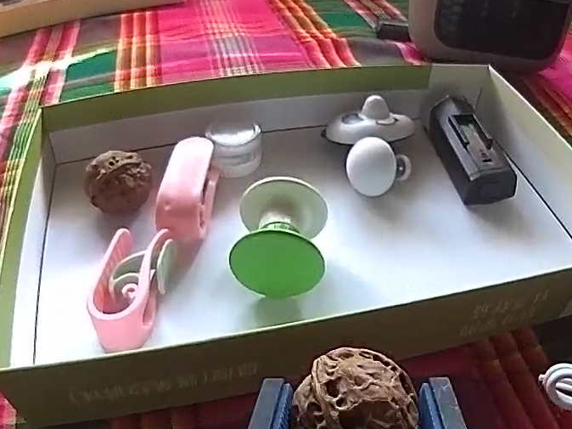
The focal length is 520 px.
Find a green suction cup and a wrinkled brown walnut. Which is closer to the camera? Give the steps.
Green suction cup: pixel (276, 260), depth ≈ 17.6 cm
Wrinkled brown walnut: pixel (356, 417), depth ≈ 10.4 cm
Depths: 10.4 < 17.6
Answer: wrinkled brown walnut
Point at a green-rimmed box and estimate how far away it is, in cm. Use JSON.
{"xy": [422, 271], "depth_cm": 21.1}
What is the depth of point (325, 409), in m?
0.104
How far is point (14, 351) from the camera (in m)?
0.139
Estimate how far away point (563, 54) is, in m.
0.403
